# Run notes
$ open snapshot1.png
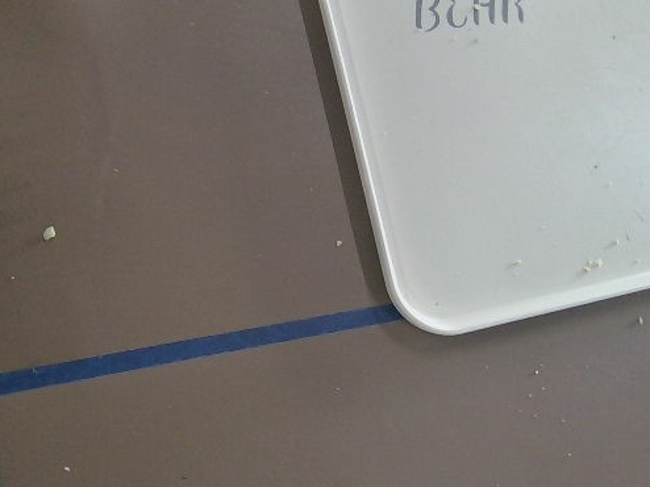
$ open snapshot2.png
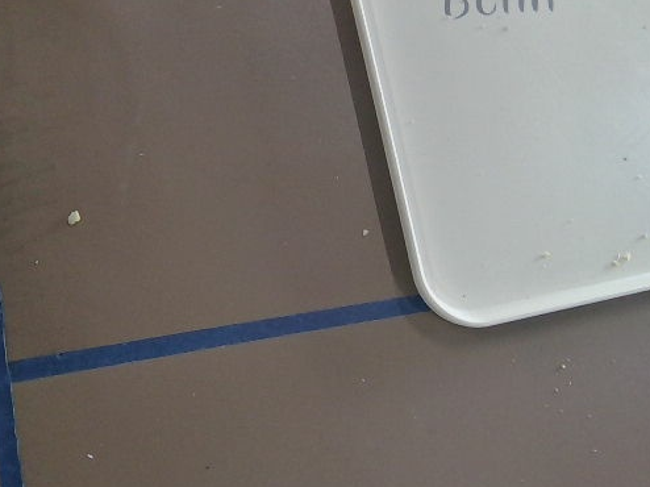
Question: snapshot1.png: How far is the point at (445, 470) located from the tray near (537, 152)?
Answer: 19.6 centimetres

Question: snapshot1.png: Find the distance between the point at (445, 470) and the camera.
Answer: 32.1 centimetres

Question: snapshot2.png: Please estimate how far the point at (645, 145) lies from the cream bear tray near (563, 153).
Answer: 6.1 centimetres

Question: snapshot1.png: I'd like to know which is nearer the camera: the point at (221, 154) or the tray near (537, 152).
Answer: the point at (221, 154)

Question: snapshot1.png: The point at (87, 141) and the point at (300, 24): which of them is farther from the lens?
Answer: the point at (300, 24)

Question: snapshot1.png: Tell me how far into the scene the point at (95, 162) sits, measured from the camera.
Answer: 30.1 centimetres

